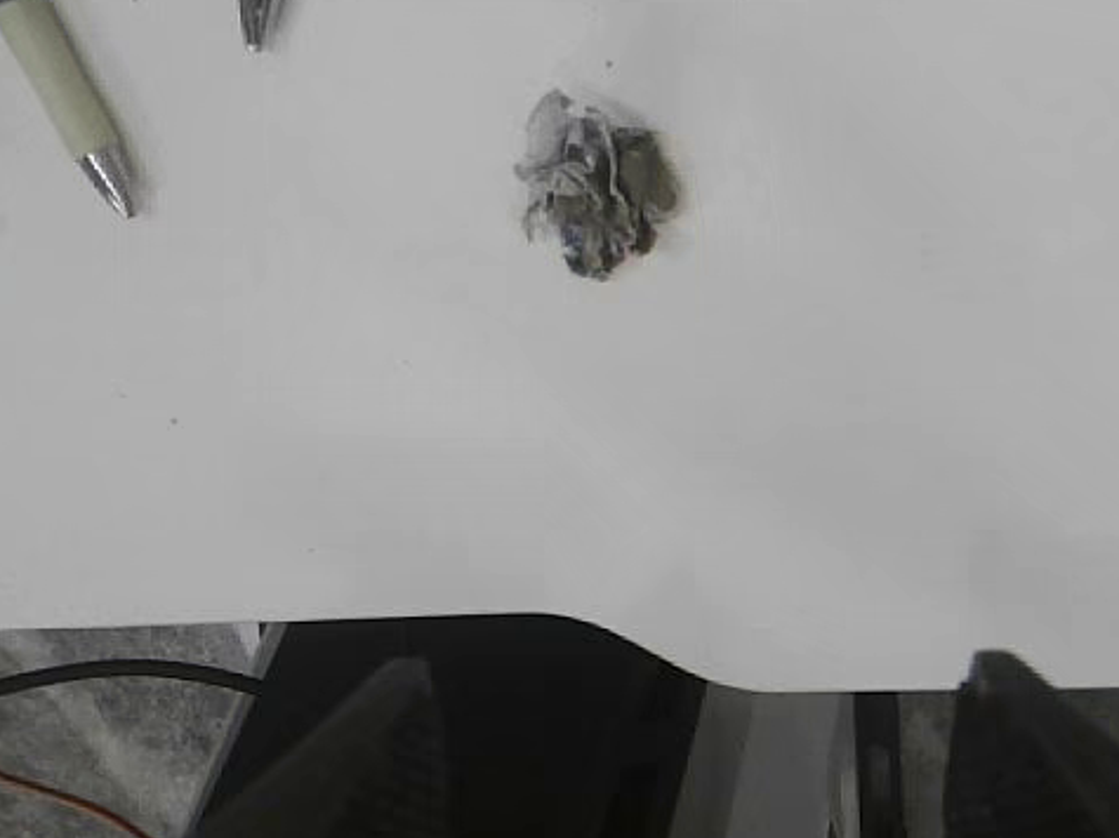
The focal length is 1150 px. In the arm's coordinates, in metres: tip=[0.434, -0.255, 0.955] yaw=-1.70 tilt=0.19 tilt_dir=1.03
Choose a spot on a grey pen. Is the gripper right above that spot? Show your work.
Grey pen: pixel (31, 31)
Going straight down, the gripper lands at: (794, 317)
Gap right in the picture ≈ -0.181 m
Gap up in the picture ≈ 0.062 m
Picture right, in the arm's axes = (cos(yaw), sin(yaw)) = (cos(-1.70), sin(-1.70)) = (-0.129, -0.992)
Picture up, in the arm's axes = (-sin(yaw), cos(yaw)) = (0.992, -0.129)
Move = gap right · picture right + gap up · picture up = -0.181 · (-0.129, -0.992) + 0.062 · (0.992, -0.129) = (0.085, 0.172) m
New position = tip + move = (0.434, -0.255) + (0.085, 0.172) = (0.519, -0.083) m
Length of the move = √(0.085² + 0.172²) = 0.192 m
Lined up (within 0.02 m)? 0.192 ≥ 0.02, so no
